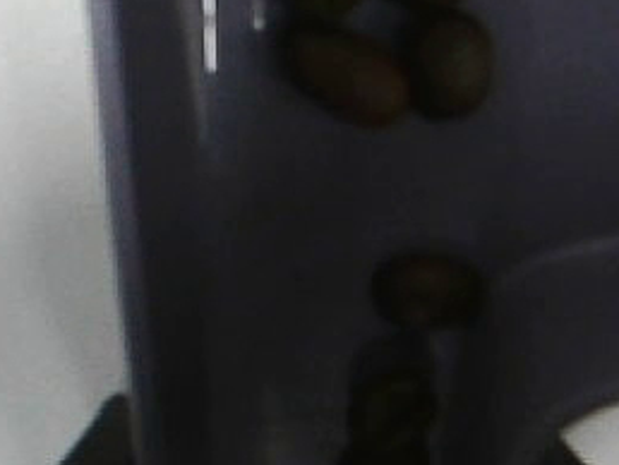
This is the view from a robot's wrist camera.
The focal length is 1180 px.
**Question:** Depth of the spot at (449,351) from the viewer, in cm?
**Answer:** Around 11.9 cm

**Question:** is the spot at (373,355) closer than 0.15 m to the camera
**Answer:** Yes

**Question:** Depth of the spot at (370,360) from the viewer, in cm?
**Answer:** Around 12.0 cm

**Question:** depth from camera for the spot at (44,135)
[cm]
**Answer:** Around 11.4 cm

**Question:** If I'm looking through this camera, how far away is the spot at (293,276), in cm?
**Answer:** Around 11.8 cm

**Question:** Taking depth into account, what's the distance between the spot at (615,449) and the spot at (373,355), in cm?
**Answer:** Around 2.9 cm

